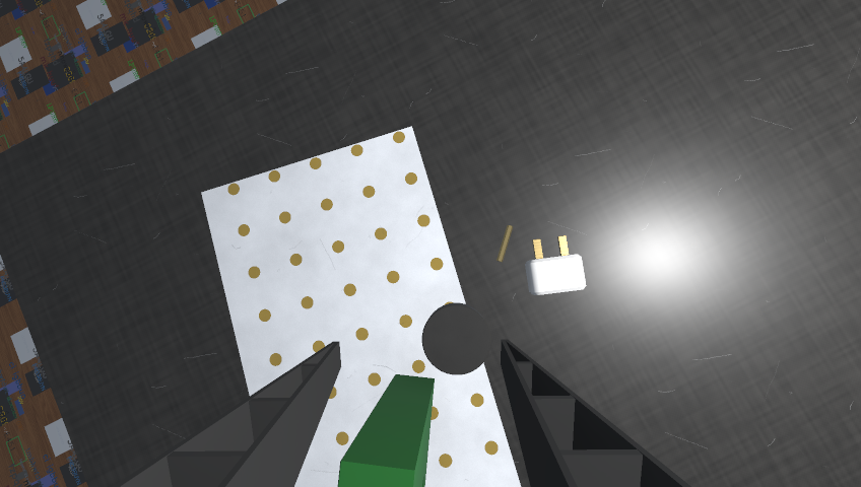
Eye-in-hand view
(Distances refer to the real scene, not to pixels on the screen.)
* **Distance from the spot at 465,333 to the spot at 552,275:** 8.7 cm
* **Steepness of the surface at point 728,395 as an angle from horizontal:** 0 deg
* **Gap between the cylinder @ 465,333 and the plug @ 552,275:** 4.6 cm
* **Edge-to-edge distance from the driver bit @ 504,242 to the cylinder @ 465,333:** 4.7 cm
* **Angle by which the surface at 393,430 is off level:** 90 deg
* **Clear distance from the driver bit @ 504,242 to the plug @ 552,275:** 1.9 cm
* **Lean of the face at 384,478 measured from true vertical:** 90 deg
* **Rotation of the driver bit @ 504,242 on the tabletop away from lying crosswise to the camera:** 72 deg
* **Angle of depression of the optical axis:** 84 deg
